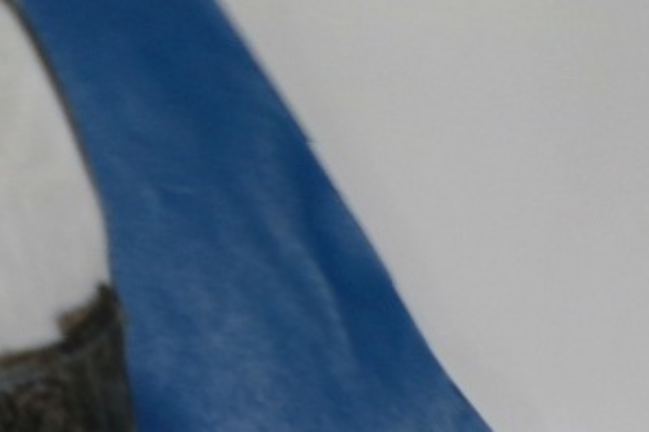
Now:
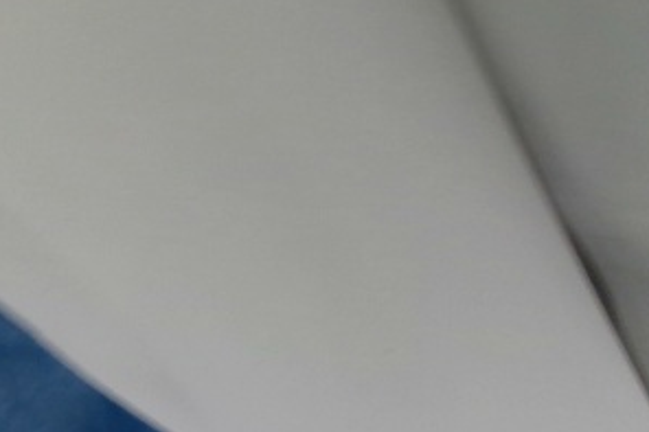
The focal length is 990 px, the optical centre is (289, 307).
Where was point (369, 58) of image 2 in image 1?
out of view
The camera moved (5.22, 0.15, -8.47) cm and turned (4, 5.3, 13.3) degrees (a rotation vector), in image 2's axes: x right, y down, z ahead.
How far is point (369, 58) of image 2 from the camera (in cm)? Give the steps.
Match in image 1: out of view, so can't triangulate
Depth ≈ 28.0 cm
